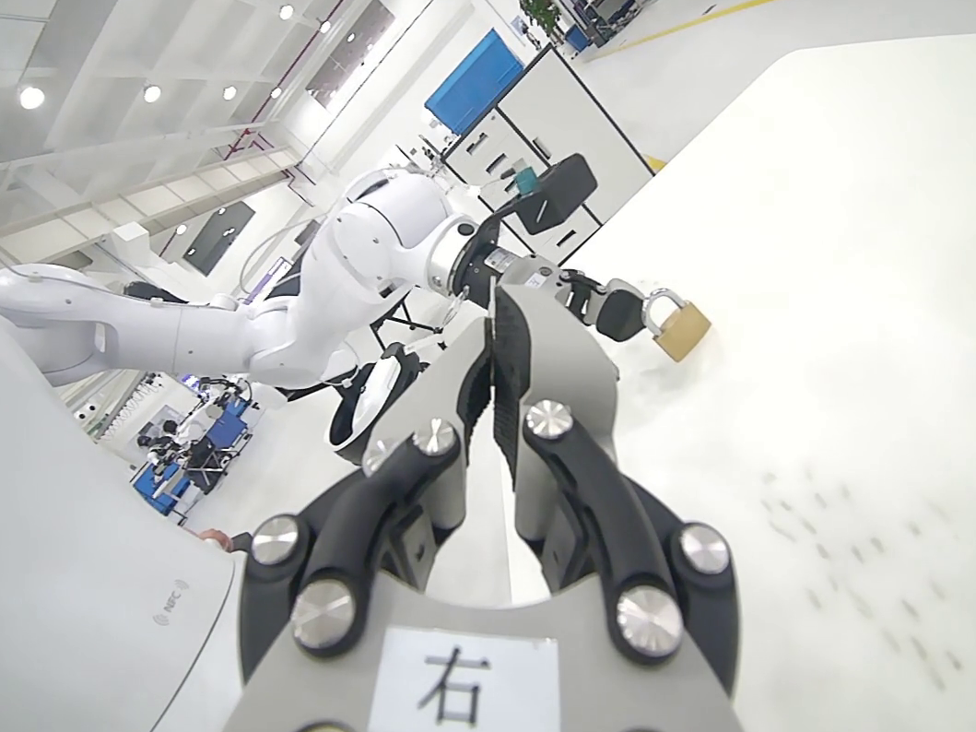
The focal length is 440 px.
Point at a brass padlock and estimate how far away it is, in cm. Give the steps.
Position in the image: (683, 329)
Opposite edges: (654, 338), (690, 302)
Size in pixels = √((690 - 654)² + (338 - 302)²) = 51 px
Real size ≈ 4.2 cm
Depth = focal length · real size / size in pixels = 440 · 4.2 / 51 = 36.2 cm
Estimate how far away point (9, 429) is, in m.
0.321
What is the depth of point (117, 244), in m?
4.155
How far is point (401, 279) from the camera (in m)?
0.433
